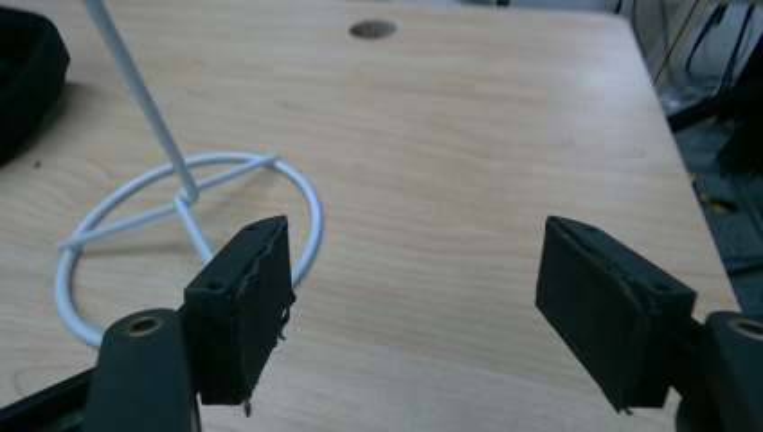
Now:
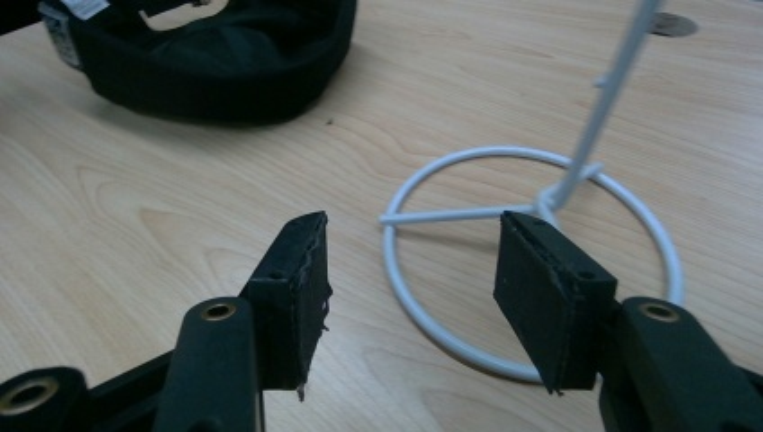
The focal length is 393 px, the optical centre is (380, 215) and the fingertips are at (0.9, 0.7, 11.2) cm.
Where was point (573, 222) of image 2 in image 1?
[248, 208]
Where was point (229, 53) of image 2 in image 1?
out of view
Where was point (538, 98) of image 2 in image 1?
[250, 107]
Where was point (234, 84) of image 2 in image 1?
out of view
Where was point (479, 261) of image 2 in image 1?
[156, 262]
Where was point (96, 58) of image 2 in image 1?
out of view
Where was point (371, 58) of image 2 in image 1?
[100, 96]
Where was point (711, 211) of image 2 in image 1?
[363, 174]
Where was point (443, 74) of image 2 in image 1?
[169, 100]
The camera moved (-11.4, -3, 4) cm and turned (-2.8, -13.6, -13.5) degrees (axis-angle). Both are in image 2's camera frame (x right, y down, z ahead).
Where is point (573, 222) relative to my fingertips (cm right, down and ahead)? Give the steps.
In image 1: (248, 208)
Lens distortion: small
Without the rotation = (248, 208) rotated by (2.8, 13.6, 13.5) degrees = (352, 171)
Disparity in x = 352 - 573 = -221 px
Pixels from centre = 352 - 380 = -28 px
Depth = (focal length · move right - pixels from centre · move ahead) / disparity = (393 · (-11.4) - (-28) · 4) / (-221) = (-4480.2 - (-112)) / (-221) = -4368.2 / (-221) = 19.8 cm
Right of the camera = (x - centre x) · depth / focal length = (573 - 380) · 19.8 / 393 = 9.7 cm
Down from the camera = (y - centre y) · depth / focal length = (222 - 215) · 19.8 / 393 = 0.4 cm
From the fingertips = (right, down, depth) - fingertips = (9.7, 0.4, 19.8) - (0.9, 0.7, 11.2) = (8.8, -0.3, 8.6) cm
Would the fingertips close on that exact spot? no
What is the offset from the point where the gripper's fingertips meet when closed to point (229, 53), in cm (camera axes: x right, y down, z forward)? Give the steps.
In image 1: out of view, so can't triangulate
Depth by eye ≈ 26.7 cm
Right of the camera ≈ -10.4 cm
Down from the camera ≈ -11.1 cm
From the fingertips = (right, down, depth) - fingertips = (-10.4, -11.1, 26.7) - (0.9, 0.7, 11.2) = (-11.3, -11.8, 15.5) cm
Would the fingertips close on that exact spot? no
